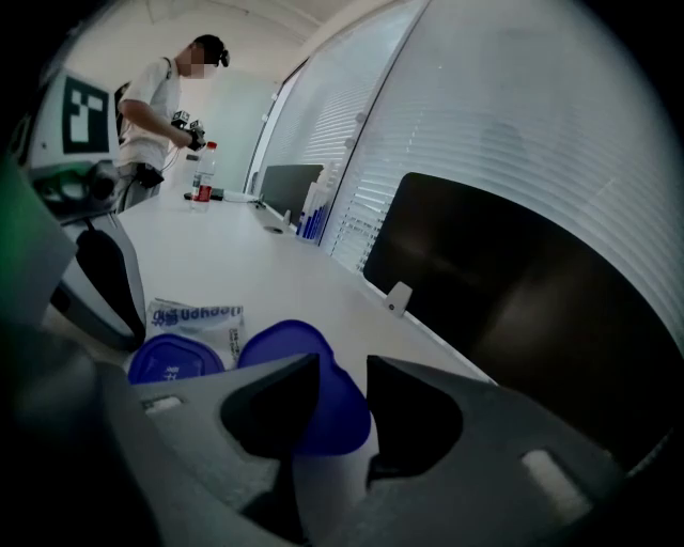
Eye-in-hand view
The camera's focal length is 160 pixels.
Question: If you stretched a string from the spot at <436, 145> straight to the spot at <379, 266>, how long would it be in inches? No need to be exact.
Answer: Around 11 in.

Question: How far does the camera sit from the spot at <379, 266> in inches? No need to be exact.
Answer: Around 12 in.

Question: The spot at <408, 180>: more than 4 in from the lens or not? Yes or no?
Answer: Yes.

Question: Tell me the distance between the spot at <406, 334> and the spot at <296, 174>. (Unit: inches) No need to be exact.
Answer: Around 26 in.

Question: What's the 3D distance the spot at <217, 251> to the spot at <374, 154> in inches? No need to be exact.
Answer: Around 16 in.

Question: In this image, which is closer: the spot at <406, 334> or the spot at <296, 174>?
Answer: The spot at <406, 334>.

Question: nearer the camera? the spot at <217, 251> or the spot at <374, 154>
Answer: The spot at <217, 251>.

